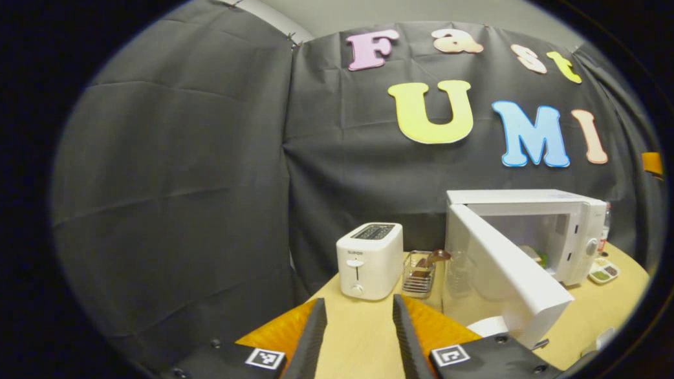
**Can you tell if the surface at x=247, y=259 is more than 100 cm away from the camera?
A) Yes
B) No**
B) No

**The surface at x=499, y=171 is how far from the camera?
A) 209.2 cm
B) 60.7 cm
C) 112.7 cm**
B) 60.7 cm

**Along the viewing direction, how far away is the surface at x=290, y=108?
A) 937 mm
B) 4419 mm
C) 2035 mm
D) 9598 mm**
A) 937 mm

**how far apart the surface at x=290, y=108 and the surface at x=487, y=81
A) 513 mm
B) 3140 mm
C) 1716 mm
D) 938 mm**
D) 938 mm

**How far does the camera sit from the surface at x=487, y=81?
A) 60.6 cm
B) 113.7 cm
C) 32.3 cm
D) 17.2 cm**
A) 60.6 cm

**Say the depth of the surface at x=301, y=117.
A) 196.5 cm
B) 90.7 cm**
B) 90.7 cm

